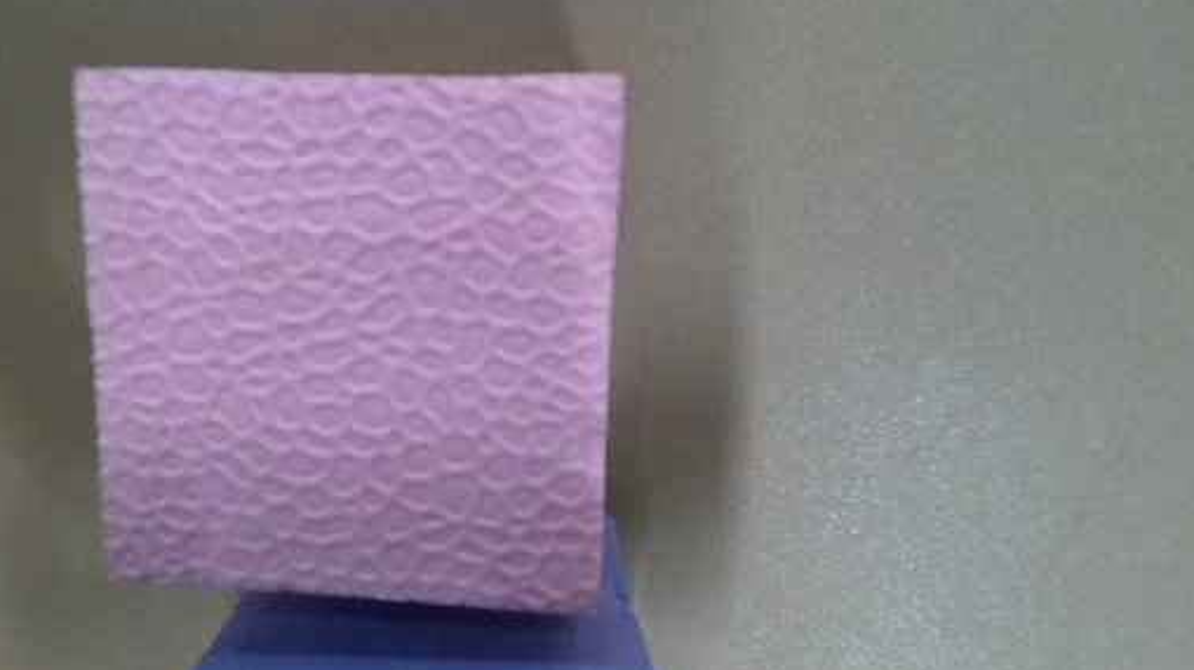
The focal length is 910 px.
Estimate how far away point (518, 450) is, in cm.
10.2
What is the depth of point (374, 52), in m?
0.156
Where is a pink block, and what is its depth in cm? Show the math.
Position in the image: (349, 269)
Edges: (341, 592), (349, 75)
Apparent size = √((349 − 341)² + (592 − 75)²) = 517 px
Actual size ≈ 5.9 cm
Distance from the camera = focal length × actual size / apparent size = 910 × 5.9 / 517 = 10.4 cm
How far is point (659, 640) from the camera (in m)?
0.170
